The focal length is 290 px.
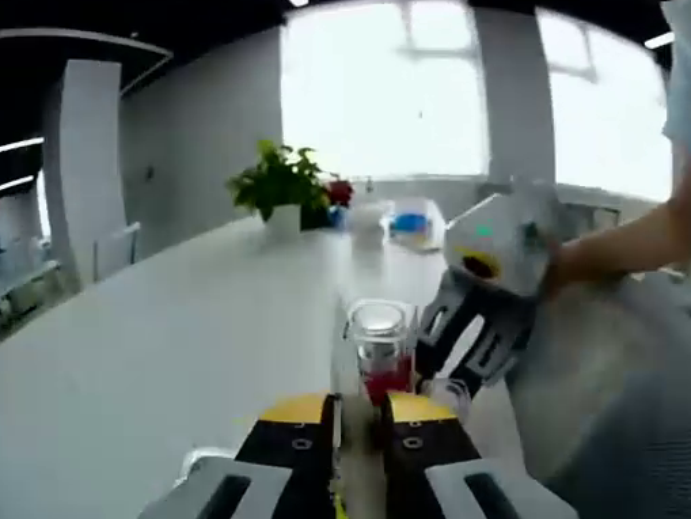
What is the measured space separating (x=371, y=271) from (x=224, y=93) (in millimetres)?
2499

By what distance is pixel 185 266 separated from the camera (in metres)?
0.818

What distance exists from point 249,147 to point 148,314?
2173 millimetres

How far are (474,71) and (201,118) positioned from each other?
8.089ft

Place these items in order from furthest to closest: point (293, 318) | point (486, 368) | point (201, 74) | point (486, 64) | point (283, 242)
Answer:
point (201, 74) > point (486, 64) > point (283, 242) > point (293, 318) > point (486, 368)

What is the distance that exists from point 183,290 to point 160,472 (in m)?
0.523

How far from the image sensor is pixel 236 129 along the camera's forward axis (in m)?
2.283

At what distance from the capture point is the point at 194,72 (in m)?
2.144

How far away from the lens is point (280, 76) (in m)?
2.103

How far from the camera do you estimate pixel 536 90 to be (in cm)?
162.8

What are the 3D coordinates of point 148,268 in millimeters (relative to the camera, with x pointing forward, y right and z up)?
(847, -698, -24)

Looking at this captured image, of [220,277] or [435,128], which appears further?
[435,128]

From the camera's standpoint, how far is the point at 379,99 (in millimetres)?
2067

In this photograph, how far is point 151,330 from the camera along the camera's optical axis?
17.61 inches

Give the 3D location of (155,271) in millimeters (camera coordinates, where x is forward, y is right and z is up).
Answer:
(804, -631, -32)

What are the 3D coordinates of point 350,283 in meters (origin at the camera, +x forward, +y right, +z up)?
(0.606, 0.012, -0.050)

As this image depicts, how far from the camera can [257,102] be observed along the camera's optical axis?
2.193 metres

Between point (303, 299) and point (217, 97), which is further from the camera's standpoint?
point (217, 97)

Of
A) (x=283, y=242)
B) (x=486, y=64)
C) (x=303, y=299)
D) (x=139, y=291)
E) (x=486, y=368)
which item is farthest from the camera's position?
(x=486, y=64)

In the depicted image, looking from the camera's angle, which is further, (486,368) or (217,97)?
(217,97)

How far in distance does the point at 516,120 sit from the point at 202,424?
8.198ft

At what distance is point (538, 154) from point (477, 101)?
0.647m

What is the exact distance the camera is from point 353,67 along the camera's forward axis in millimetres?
2012
